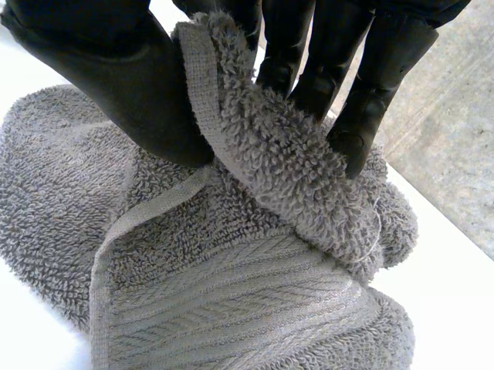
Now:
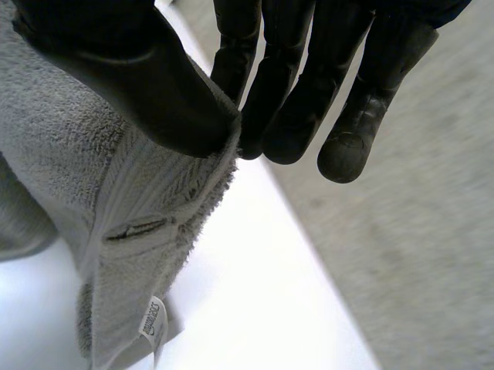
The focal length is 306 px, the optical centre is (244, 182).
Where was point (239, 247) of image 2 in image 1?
[418, 275]
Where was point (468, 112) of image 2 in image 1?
out of view
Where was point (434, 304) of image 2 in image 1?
out of view
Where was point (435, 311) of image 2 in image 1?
out of view
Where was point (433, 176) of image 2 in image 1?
out of view
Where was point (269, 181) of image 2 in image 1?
[412, 192]
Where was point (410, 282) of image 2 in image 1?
out of view
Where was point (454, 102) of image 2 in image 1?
out of view
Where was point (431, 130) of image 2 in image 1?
out of view
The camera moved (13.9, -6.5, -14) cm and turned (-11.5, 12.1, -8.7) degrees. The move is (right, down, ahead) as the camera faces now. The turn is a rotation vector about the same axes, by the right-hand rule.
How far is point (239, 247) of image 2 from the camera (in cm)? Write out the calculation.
In image 1: (418, 275)
Lens distortion: small
Corrected for the turn = (418, 275) rotated by (11.5, -12.1, 8.7) degrees = (326, 223)
Disparity in x = 326 - 239 = 87 px
Pixels from centre = 326 - 244 = 82 px
Depth = (focal length * move right - pixels from centre * move ahead) / disparity = (306 * 13.9 - 82 * (-14)) / 87 = (4253.4 - (-1148)) / 87 = 5401.4 / 87 = 62.1 cm
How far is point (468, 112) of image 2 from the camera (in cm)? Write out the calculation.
In image 1: out of view, so can't triangulate
Estimated depth: about 56.8 cm
